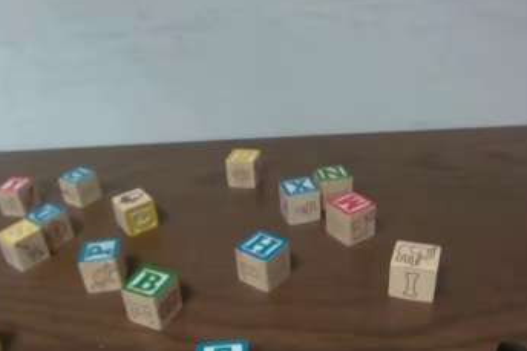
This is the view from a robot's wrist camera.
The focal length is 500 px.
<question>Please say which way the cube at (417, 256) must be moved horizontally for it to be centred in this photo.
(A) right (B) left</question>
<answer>(B)</answer>
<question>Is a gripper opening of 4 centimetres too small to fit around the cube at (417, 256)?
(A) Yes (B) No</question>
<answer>(B)</answer>
